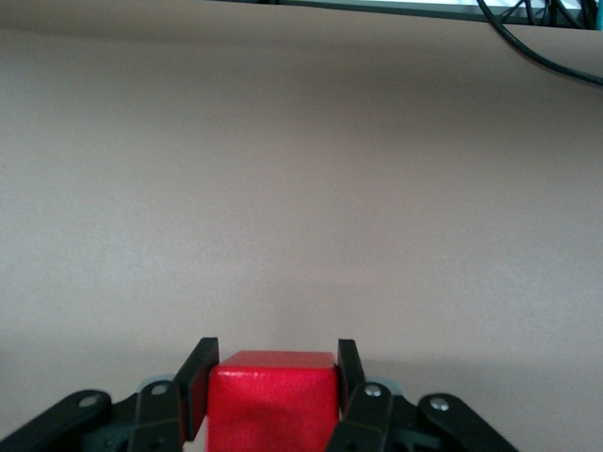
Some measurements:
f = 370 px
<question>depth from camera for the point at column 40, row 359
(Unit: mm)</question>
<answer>257mm.</answer>
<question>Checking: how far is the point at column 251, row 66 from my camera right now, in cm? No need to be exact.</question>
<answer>31cm.</answer>
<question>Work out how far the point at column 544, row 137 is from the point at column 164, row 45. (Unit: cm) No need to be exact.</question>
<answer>33cm.</answer>
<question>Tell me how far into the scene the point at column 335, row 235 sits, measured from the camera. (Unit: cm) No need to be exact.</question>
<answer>28cm.</answer>
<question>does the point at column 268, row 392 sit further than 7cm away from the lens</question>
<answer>Yes.</answer>
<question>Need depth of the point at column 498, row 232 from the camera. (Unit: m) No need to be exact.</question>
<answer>0.28m.</answer>
